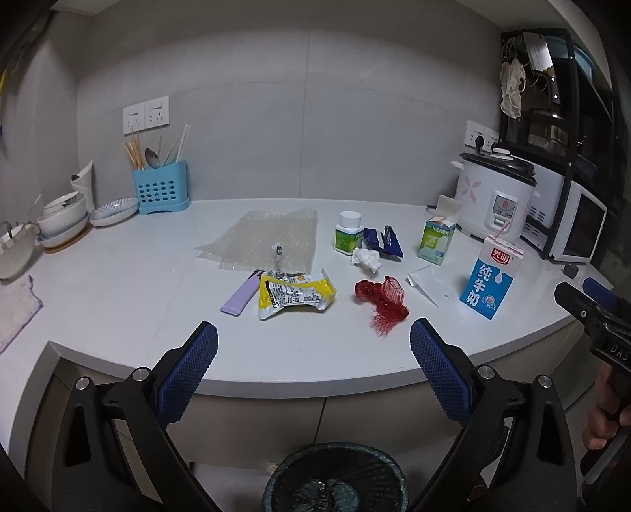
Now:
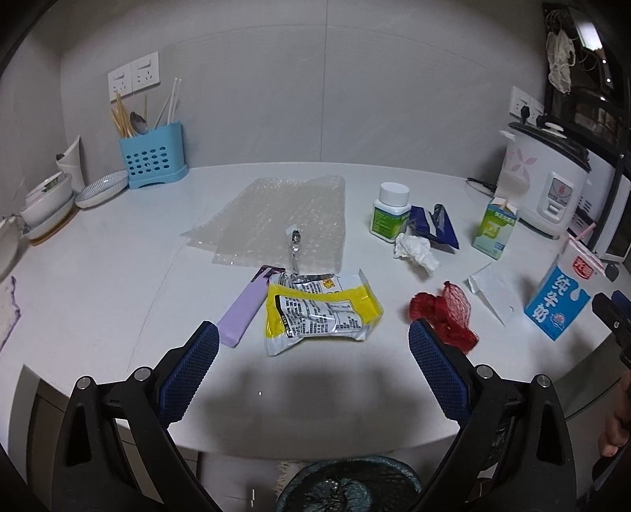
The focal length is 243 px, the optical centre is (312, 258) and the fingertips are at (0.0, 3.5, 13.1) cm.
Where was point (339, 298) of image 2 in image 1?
[308, 286]
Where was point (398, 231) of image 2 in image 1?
[353, 246]
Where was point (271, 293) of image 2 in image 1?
[263, 281]
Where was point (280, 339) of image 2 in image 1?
[268, 309]
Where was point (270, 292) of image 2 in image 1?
[262, 281]
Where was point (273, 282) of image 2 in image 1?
[264, 275]
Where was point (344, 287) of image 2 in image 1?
[311, 280]
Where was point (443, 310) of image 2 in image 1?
[381, 292]
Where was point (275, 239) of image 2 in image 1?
[264, 253]
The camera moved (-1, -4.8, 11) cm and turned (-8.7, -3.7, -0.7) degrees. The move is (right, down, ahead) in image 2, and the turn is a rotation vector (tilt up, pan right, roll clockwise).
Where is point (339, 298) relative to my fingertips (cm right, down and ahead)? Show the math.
In image 1: (308, 286)
Lens distortion: small
Corrected for the turn = (308, 286) rotated by (8.7, 3.7, 0.7) degrees = (324, 249)
Shift in y = 249 - 298 = -49 px
Pixels from centre = 249 - 258 = -9 px
Depth = (focal length * move down - pixels from centre * move ahead) / shift = (243 * (-4.8) - (-9) * 11) / (-49) = (-1166.4 - (-99)) / (-49) = -1067.4 / (-49) = 21.8 cm
Right of the camera = (x - centre x) * depth / focal length = (339 - 312) * 21.8 / 243 = 2.4 cm
Down from the camera = (y - centre y) * depth / focal length = (298 - 258) * 21.8 / 243 = 3.6 cm
Offset = (right, down, depth) - fingertips = (2.4, 3.6, 21.8) - (0.0, 3.5, 13.1) = (2.4, 0.1, 8.7) cm
Would the fingertips close on that exact spot? no
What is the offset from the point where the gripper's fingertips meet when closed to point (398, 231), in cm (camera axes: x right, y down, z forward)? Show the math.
In image 1: (353, 246)
Lens distortion: too large to triangulate
Depth by eye: about 29.1 cm
Right of the camera: about 10.7 cm
Down from the camera: about -3.5 cm
Offset = (right, down, depth) - fingertips = (10.7, -3.5, 29.1) - (0.0, 3.5, 13.1) = (10.7, -7.0, 16.0) cm
Would the fingertips close on that exact spot? no
